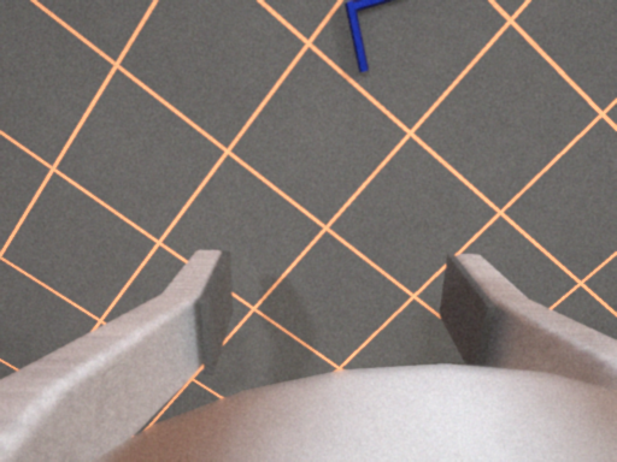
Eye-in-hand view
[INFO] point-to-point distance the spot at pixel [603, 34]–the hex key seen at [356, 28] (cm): 8
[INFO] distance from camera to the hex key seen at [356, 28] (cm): 14
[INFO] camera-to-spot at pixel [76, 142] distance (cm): 16
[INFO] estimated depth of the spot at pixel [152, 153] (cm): 16
